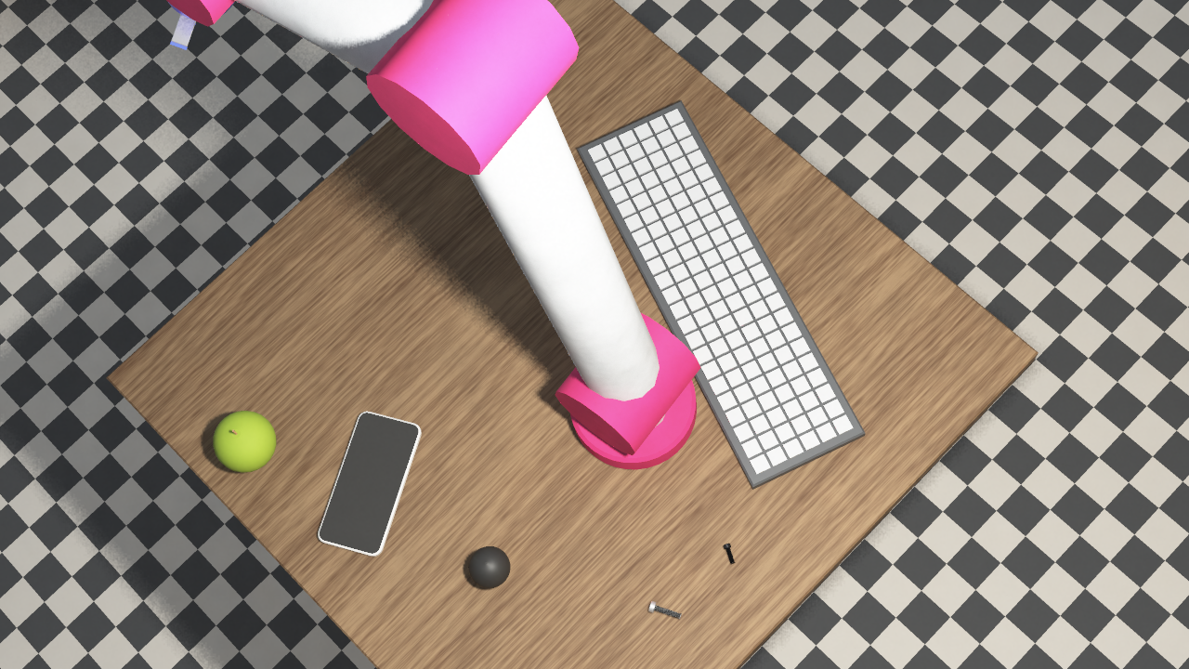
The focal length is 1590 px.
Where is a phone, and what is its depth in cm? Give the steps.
Location: (370, 483)
Edges: (347, 549), (391, 417)
Size in pixels = sqrt((391 - 347)**2 + (549 - 417)**2) = 139 px
Real size ~ 14.6 cm
Depth = focal length * real size / size in pixels = 1590 * 14.6 / 139 = 167.0 cm
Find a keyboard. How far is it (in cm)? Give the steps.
Location: (720, 295)
Edges: (633, 122), (809, 462)
Size in pixels = sqrt((809 - 633)**2 + (462 - 122)**2) = 383 px
Real size ~ 43.2 cm
Depth = focal length * real size / size in pixels = 1590 * 43.2 / 383 = 179.3 cm
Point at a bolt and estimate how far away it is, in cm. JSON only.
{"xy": [663, 610], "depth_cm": 160.9}
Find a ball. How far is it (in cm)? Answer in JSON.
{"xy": [489, 567], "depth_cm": 160.5}
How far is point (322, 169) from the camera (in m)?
2.67
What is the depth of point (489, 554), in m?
1.61
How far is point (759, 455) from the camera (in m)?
1.65
